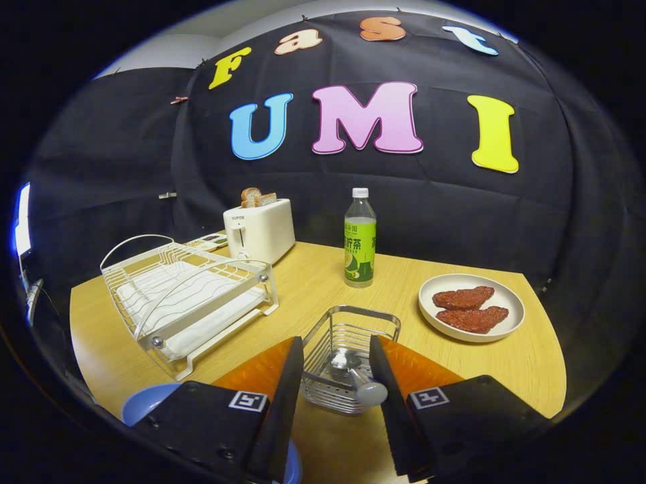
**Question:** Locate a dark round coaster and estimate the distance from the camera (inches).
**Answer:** not visible

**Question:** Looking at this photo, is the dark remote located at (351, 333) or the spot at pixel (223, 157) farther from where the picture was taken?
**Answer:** not in view

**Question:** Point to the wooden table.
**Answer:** (318, 282)

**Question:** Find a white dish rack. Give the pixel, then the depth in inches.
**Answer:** (187, 292), 15.4 in

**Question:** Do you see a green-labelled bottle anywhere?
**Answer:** yes

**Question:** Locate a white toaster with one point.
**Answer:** (259, 230)

